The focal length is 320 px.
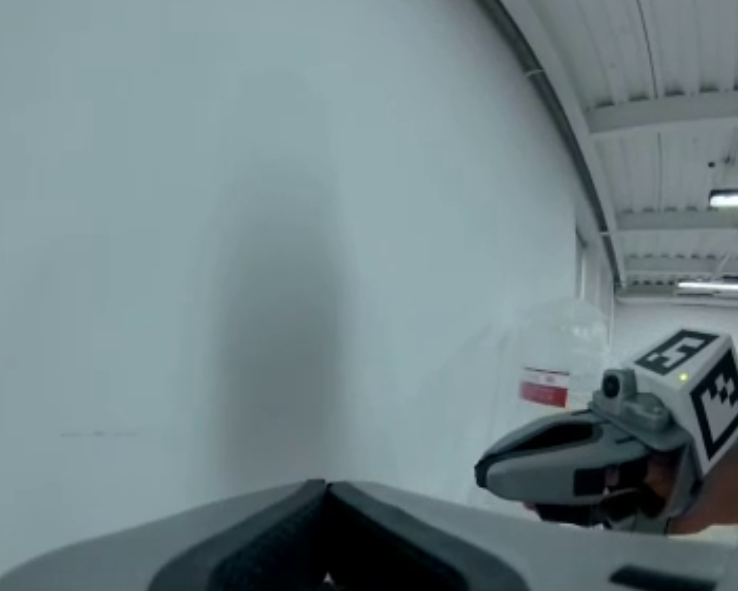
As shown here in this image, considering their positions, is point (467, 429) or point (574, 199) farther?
point (574, 199)

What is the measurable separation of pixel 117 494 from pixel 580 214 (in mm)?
3543

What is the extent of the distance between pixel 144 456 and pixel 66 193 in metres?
0.364

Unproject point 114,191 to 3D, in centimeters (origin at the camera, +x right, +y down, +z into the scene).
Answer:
(-32.2, -14.5, 33.1)

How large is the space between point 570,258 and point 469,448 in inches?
66.81

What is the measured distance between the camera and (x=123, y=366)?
32.9 centimetres

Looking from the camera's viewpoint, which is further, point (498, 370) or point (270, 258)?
point (498, 370)

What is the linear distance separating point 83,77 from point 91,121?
7.4 centimetres

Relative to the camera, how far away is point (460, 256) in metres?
0.914

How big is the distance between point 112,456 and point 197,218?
35.1 cm

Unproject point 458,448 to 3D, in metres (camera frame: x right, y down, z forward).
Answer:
(0.287, 0.466, 0.911)

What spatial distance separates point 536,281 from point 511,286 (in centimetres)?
34.3

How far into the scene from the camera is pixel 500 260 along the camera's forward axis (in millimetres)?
1131

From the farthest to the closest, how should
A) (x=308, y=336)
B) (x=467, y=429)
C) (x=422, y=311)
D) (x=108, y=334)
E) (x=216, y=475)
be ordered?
(x=467, y=429)
(x=422, y=311)
(x=308, y=336)
(x=216, y=475)
(x=108, y=334)

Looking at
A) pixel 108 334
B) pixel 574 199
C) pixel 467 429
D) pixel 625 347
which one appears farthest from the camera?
pixel 625 347

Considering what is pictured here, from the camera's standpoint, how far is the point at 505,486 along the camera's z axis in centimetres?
16.0

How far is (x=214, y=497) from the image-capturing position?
395mm

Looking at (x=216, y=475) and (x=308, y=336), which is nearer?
(x=216, y=475)

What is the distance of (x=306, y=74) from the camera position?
55.7 centimetres

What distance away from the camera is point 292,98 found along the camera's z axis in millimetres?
532

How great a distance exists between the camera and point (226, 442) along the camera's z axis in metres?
0.421

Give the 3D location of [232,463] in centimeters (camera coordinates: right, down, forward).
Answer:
(-20.8, 26.0, 42.4)

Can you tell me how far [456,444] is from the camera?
0.901 meters
